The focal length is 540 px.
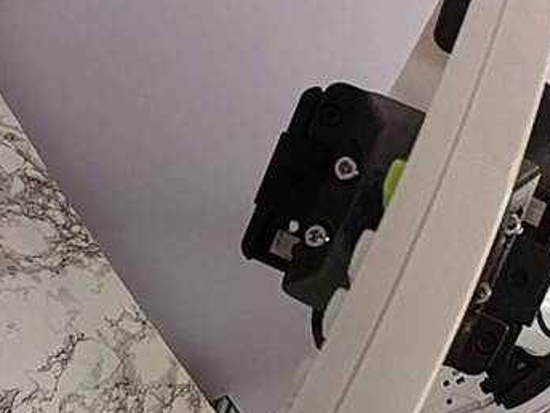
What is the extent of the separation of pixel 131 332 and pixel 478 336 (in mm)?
556

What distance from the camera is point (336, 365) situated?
0.06m

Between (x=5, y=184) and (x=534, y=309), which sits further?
(x=5, y=184)

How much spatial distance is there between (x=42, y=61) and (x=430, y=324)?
78.6 centimetres

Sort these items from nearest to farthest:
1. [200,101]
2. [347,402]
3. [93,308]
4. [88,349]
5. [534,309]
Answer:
[347,402], [534,309], [88,349], [93,308], [200,101]

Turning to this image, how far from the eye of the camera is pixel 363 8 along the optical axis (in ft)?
2.24

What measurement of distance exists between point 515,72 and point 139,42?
70.7 cm

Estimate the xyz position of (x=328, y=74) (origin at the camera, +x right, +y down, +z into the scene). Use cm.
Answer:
(7.1, -17.4, 69.7)

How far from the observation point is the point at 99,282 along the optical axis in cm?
65.0

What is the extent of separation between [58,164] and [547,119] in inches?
26.64

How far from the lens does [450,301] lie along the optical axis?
2.58 inches

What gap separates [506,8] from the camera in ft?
0.25

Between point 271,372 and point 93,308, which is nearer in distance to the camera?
point 93,308

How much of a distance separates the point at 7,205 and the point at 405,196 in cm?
58.2

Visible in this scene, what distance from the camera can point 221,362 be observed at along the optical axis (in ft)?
2.50

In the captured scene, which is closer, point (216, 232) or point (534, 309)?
point (534, 309)

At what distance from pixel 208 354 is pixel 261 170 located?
27.6 centimetres

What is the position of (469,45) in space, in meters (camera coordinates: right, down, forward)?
(0.029, -0.024, 0.074)

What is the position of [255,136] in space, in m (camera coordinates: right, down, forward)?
(-0.026, -0.092, 0.715)

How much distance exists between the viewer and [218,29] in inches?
27.63

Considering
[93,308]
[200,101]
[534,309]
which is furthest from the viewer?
[200,101]

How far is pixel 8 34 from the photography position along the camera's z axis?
72.4 centimetres

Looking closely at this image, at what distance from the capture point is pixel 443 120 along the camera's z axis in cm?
7.1
